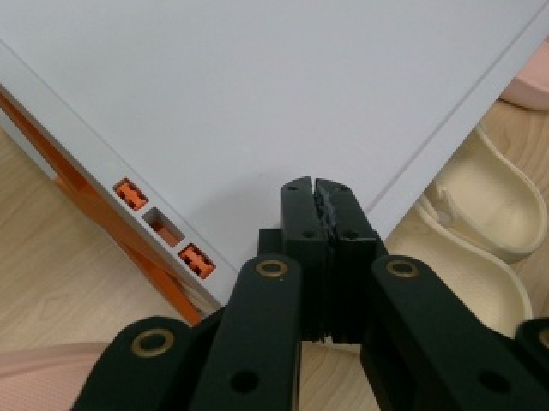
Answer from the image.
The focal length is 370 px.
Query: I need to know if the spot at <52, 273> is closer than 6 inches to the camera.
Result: No.
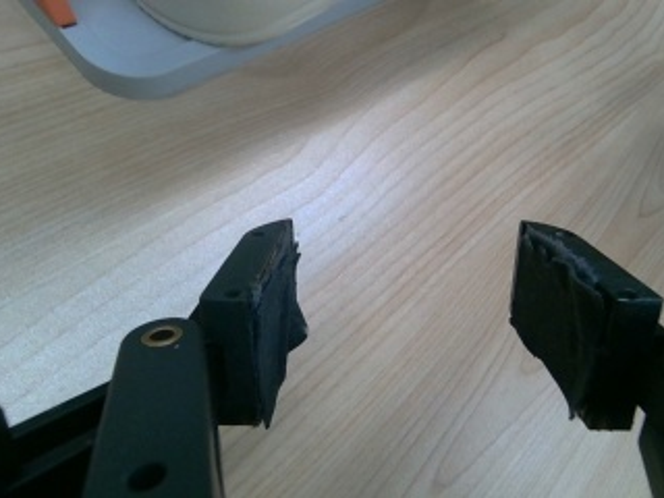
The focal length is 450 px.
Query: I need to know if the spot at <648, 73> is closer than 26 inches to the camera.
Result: Yes.
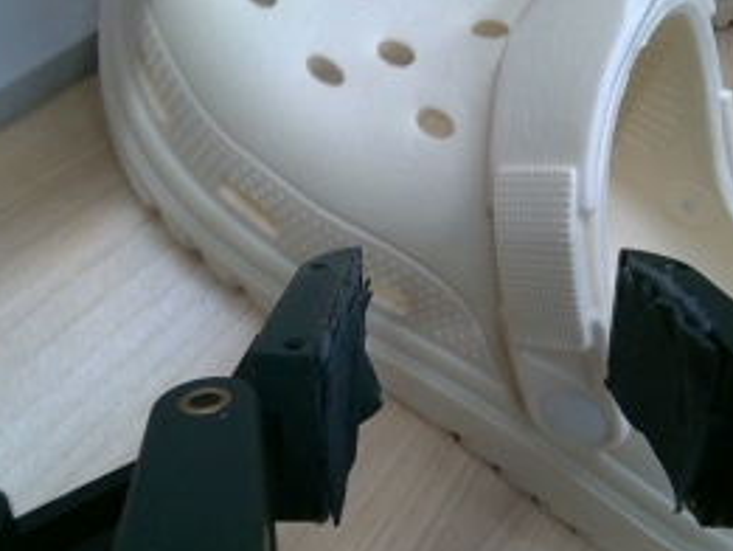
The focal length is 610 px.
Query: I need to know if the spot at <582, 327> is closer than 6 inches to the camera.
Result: Yes.
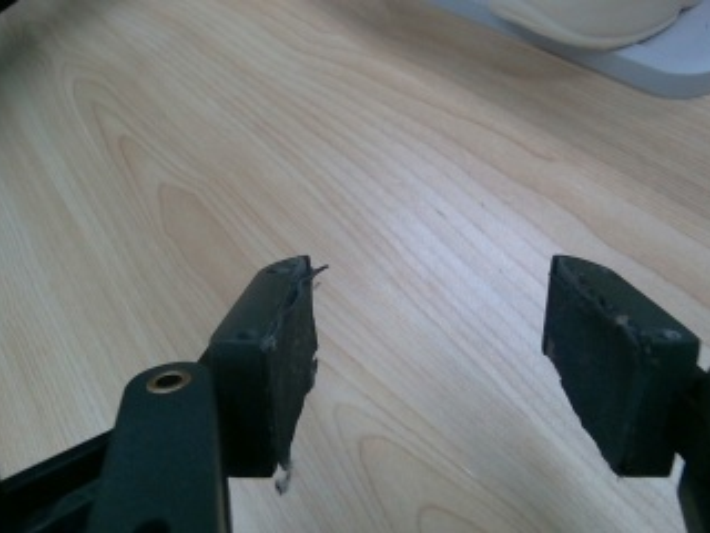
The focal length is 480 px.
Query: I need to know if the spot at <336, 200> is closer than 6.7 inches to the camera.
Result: No.
